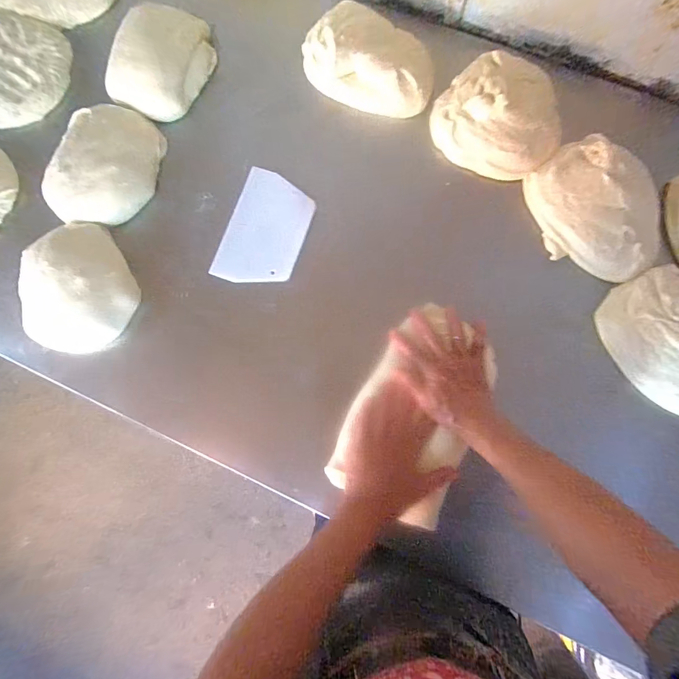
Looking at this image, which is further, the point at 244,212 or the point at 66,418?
the point at 66,418

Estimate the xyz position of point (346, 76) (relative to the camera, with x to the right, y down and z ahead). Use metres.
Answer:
(0.011, -0.401, 0.541)

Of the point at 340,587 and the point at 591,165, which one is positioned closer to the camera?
the point at 340,587

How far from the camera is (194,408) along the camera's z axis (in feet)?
2.06

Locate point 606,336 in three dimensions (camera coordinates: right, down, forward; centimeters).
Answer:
(38.7, -0.5, 51.0)

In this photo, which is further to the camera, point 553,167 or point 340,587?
point 553,167

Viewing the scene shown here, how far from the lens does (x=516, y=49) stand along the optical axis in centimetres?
57.2

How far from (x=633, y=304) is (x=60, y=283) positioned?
814 mm

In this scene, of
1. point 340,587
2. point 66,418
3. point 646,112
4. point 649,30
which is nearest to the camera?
point 340,587

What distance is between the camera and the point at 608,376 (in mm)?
560

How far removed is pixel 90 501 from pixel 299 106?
5.063ft

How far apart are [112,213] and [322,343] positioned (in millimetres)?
409

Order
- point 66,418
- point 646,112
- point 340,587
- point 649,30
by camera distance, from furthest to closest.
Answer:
point 66,418 > point 646,112 > point 649,30 > point 340,587

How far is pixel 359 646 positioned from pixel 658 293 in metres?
0.57

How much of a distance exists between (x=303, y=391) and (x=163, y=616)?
4.484 feet

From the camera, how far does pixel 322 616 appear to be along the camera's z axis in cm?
37.3

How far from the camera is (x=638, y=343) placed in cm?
48.5

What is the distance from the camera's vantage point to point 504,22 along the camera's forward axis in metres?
0.56

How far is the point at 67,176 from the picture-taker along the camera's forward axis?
54.6 centimetres

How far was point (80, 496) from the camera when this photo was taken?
4.420ft

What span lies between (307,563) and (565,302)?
0.54 meters

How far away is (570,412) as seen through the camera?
0.59 metres

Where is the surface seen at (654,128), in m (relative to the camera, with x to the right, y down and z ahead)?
(0.520, -0.349, 0.582)
